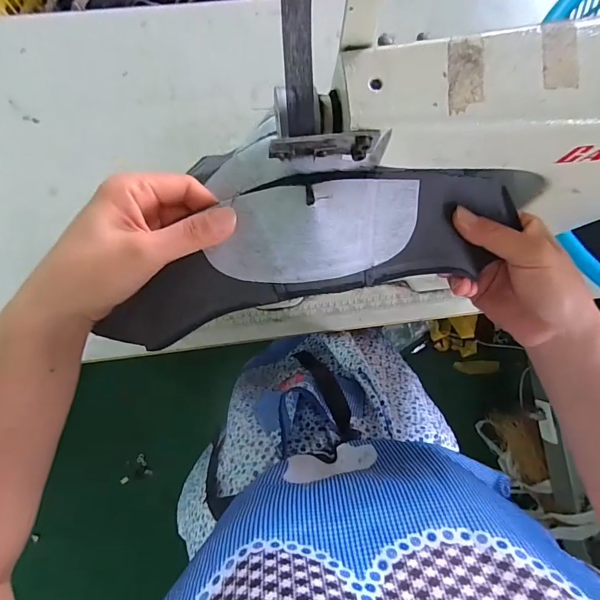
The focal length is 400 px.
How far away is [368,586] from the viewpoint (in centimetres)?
20.0

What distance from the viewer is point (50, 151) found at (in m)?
0.611

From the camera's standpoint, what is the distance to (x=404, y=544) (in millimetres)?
221

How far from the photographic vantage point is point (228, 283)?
26.1 centimetres

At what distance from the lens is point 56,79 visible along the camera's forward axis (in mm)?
607

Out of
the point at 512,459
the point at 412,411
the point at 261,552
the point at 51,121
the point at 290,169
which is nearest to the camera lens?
the point at 261,552

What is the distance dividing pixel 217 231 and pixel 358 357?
0.335 meters

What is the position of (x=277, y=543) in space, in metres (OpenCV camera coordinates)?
(-0.013, 0.137, 0.223)

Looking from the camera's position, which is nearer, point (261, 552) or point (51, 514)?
point (261, 552)

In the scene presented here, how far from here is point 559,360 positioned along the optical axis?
0.293m

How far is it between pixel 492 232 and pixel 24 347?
0.304 metres

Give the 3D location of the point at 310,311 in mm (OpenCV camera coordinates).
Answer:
(16, 17, 598)

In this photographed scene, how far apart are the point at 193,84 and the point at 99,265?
535 mm

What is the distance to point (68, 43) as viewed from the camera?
0.603 meters

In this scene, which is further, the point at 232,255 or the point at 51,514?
the point at 51,514

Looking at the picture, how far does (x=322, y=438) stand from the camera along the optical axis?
1.397 feet

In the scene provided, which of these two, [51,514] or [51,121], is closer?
[51,121]

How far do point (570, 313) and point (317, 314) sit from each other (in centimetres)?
36.3

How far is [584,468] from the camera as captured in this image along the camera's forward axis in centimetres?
31.2

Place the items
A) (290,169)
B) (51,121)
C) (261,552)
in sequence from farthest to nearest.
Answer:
(51,121)
(290,169)
(261,552)

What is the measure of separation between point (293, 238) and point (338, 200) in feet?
0.118

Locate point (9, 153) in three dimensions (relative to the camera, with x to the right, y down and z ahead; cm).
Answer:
(-43.8, -22.1, 60.0)

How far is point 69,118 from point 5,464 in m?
0.564
